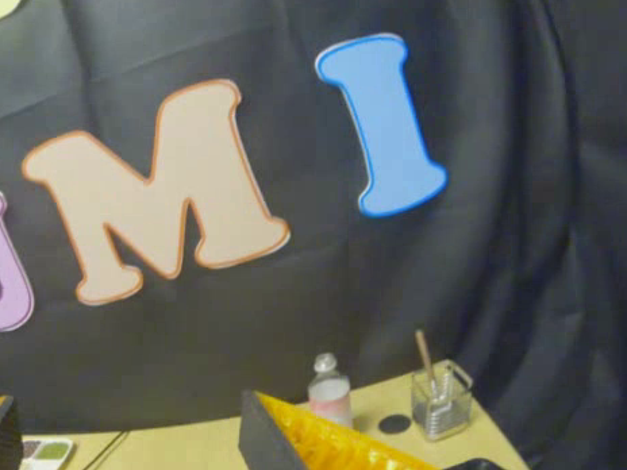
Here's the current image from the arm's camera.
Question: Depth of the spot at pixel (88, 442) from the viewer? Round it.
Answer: 0.70 m

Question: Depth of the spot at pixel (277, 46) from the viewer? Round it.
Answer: 0.64 m

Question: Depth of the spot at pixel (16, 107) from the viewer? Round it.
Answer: 0.58 m

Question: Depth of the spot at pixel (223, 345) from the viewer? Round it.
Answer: 0.73 m

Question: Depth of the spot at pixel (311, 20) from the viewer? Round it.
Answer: 0.65 m

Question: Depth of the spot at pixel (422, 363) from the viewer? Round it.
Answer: 0.82 m

